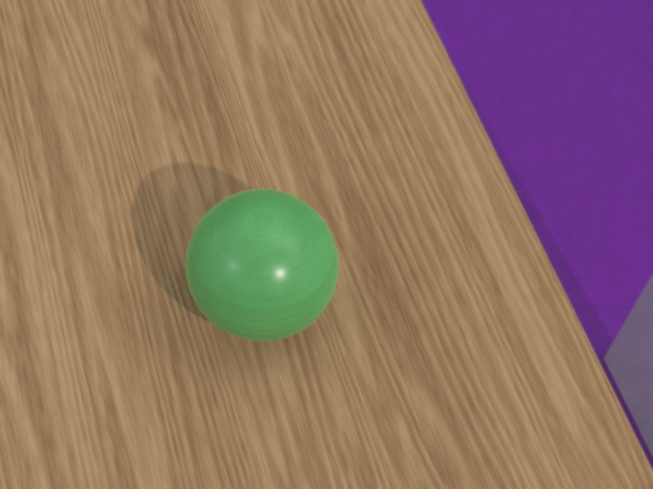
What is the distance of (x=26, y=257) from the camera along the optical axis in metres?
0.463

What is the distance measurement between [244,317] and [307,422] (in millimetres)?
49

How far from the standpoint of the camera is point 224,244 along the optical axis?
16.16 inches

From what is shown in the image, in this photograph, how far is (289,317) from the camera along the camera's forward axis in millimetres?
416

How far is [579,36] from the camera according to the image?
1522mm

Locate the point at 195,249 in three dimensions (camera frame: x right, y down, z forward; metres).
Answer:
(-0.047, 0.002, 0.420)

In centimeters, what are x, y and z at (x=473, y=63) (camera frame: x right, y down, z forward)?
(18.6, -23.0, 148.5)

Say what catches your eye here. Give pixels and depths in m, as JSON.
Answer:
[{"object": "ball", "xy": [262, 265], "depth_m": 0.407}]

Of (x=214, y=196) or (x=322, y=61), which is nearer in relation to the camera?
(x=214, y=196)

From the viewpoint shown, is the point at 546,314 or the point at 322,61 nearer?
the point at 546,314

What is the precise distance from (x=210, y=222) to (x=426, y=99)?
0.144 m

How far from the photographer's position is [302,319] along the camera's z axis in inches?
16.56

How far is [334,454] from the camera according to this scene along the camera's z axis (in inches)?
16.81

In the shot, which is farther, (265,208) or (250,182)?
(250,182)

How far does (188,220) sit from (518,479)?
166 mm

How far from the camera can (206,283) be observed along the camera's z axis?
0.415 meters

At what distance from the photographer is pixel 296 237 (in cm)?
41.2
